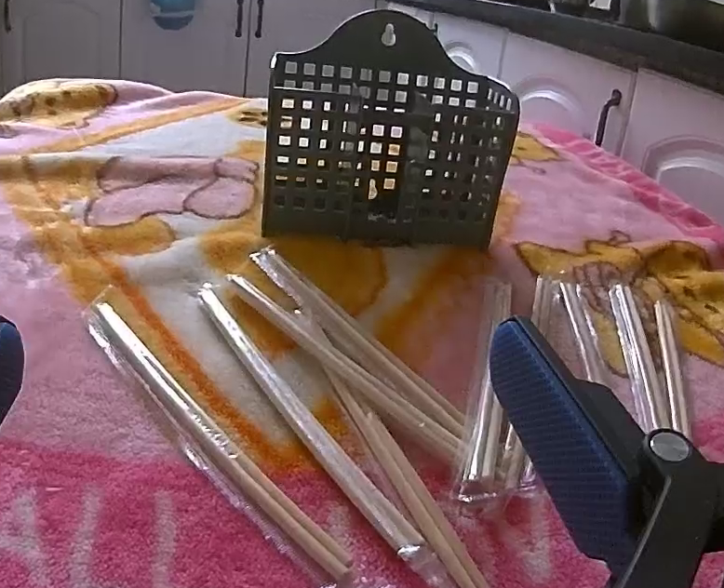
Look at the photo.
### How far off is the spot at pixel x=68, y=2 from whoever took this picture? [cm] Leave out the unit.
140.8

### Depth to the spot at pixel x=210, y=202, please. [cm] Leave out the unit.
43.6

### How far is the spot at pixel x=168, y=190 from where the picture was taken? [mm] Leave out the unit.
444

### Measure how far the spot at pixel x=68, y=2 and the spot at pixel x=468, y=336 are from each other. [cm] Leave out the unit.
168.6

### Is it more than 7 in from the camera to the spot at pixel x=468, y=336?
yes

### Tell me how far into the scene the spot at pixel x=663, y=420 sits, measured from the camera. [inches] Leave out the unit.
10.8

